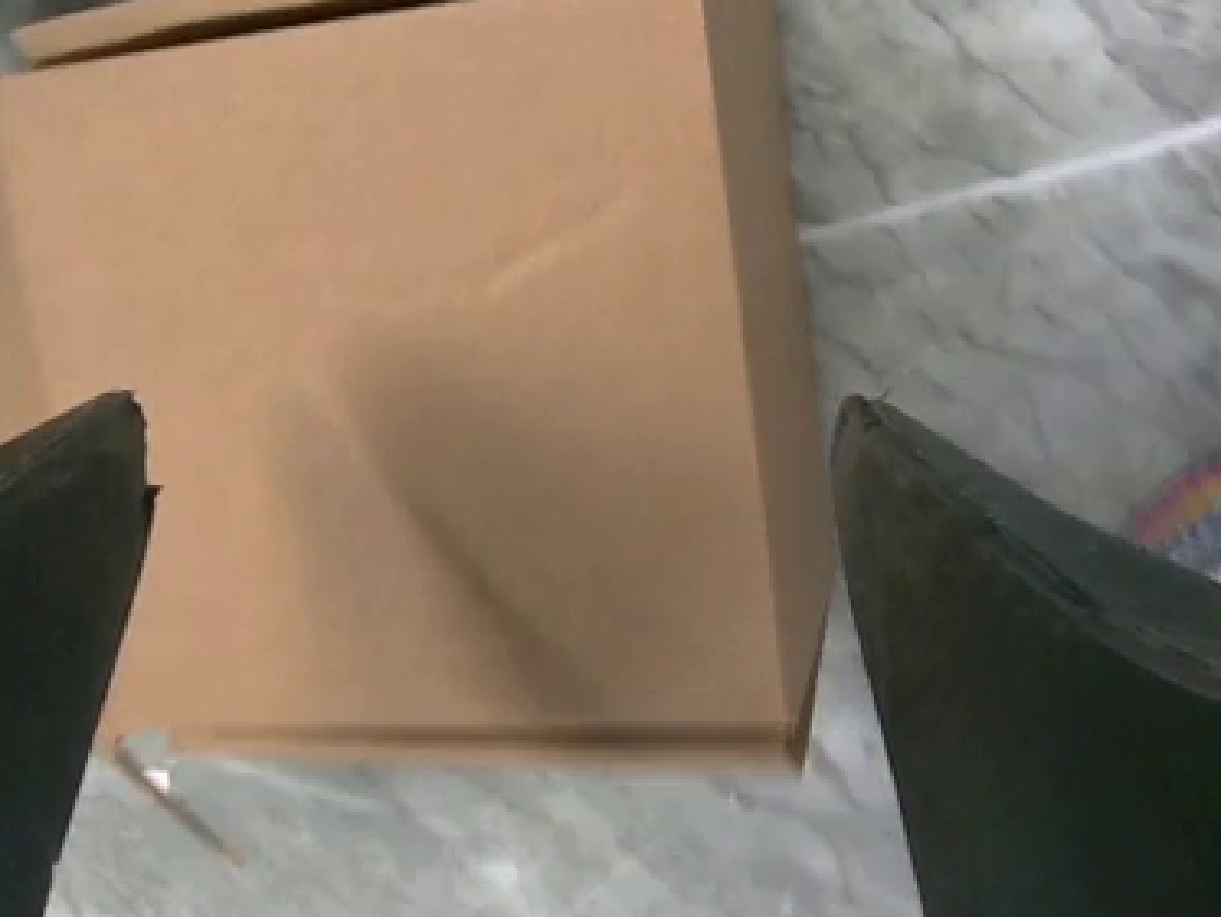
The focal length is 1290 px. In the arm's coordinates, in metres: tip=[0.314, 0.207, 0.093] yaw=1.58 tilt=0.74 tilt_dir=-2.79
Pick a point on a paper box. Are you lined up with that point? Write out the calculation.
Paper box: at (394, 374)
Spot straight below the gripper: (542, 379)
Gap right in the image ≈ -0.021 m
Gap up in the image ≈ 0.000 m
Image right, in the arm's axes = (cos(yaw), sin(yaw)) = (cos(1.58), sin(1.58)) = (-0.009, 1.000)
Image up, in the arm's axes = (-sin(yaw), cos(yaw)) = (-1.000, -0.009)
Move = gap right · image right + gap up · image up = -0.021 · (-0.009, 1.000) + 0.000 · (-1.000, -0.009) = (0.000, -0.021) m
New position = tip + move = (0.314, 0.207) + (0.000, -0.021) = (0.314, 0.186) m
Distance to move = √(0.000² + (-0.021)²) = 0.021 m
Lined up (within 0.02 m)? 0.021 ≥ 0.02, so no
